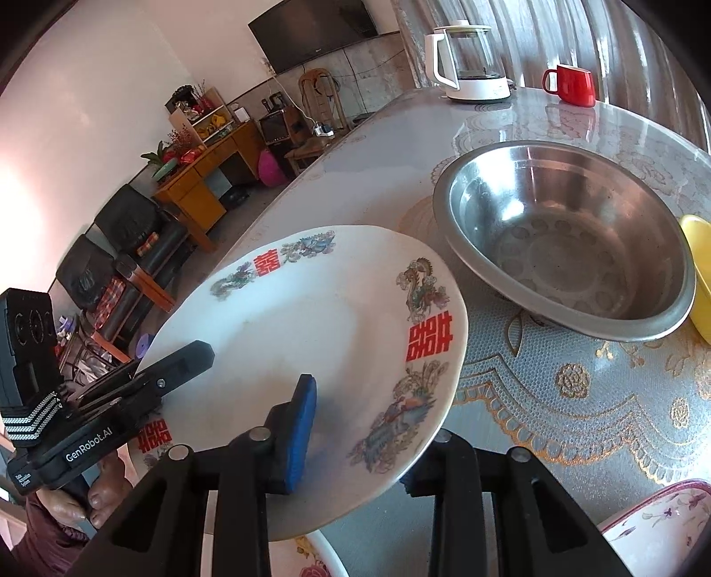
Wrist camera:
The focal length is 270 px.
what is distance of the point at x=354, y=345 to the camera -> ~6.1 in.
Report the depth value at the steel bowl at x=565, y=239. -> ~6.3 in.
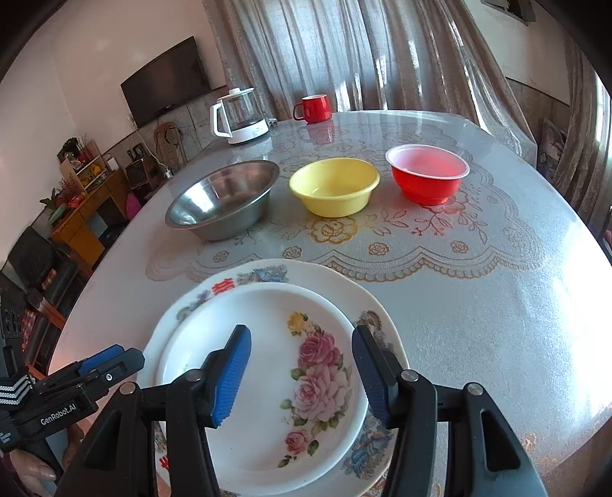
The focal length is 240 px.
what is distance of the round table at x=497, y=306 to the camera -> ~6.3 in.
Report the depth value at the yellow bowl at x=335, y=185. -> ~12.7 in.
